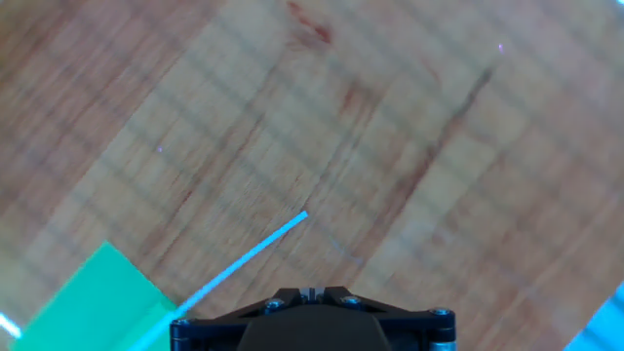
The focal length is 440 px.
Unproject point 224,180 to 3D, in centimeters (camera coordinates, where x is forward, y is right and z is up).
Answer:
(40.2, -8.3, 0.1)

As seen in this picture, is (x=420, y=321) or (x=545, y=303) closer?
(x=420, y=321)

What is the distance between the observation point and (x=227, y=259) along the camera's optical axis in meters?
0.407

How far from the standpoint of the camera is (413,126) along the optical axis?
396mm

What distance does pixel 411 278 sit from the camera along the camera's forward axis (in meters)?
0.405

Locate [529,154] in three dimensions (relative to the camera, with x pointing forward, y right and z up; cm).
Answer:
(39.5, 19.1, 2.4)

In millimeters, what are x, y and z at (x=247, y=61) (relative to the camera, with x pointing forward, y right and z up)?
(394, -62, 107)

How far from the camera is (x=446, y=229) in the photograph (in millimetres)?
401

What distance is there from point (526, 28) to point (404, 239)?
214mm

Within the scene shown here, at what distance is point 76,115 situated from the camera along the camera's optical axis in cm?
40.0

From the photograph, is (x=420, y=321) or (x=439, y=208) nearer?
(x=420, y=321)

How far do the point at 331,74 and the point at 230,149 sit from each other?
0.373ft

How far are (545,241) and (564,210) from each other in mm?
32

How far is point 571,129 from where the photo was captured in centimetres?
39.3

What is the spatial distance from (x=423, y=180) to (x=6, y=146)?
0.382m

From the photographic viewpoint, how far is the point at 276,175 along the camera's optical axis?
40.1 cm

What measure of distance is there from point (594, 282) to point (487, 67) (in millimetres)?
218

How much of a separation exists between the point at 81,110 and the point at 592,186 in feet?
1.526

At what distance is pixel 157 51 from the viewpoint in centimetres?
39.5

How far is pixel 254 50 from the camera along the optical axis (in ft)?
1.291
